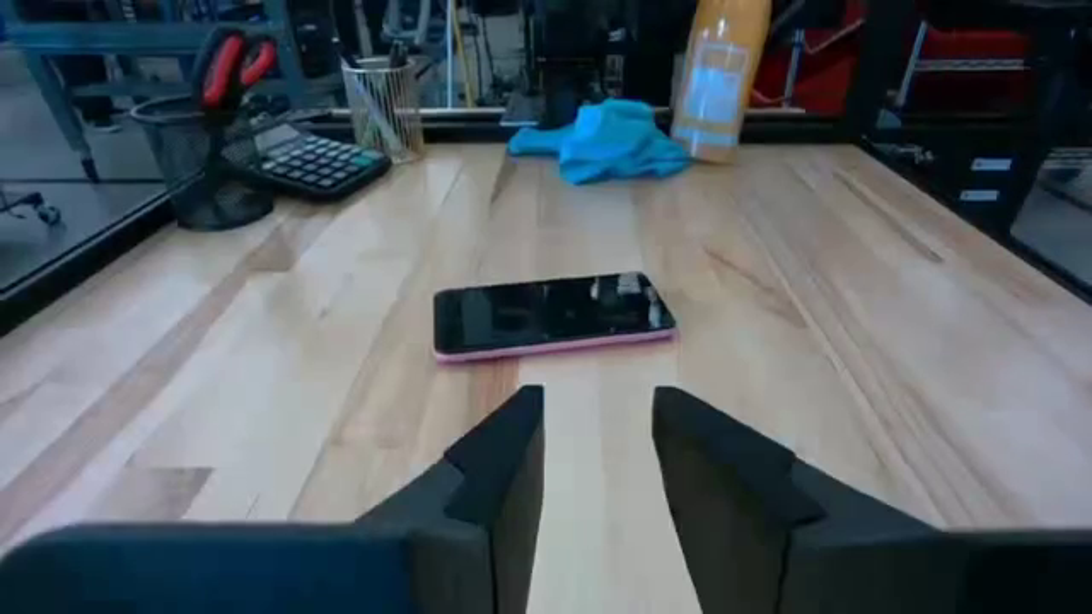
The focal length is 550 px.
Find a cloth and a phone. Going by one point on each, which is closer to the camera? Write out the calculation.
Cloth: at (611, 145), depth ≈ 59.5 cm
Phone: at (505, 321), depth ≈ 36.2 cm
Depths: 36.2 < 59.5
Closer: phone
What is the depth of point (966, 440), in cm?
27.6
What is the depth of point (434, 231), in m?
0.497
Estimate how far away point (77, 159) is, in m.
3.446
